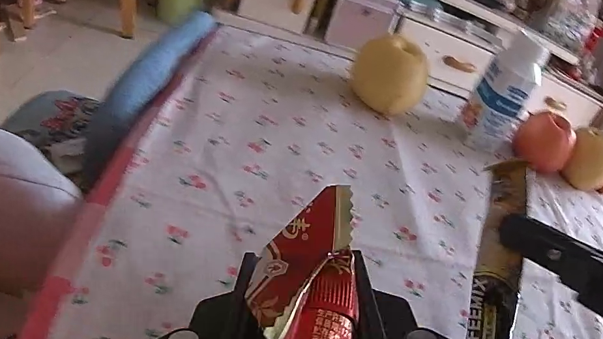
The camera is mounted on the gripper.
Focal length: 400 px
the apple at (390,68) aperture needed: 0.075 m.
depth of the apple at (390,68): 0.365 m.
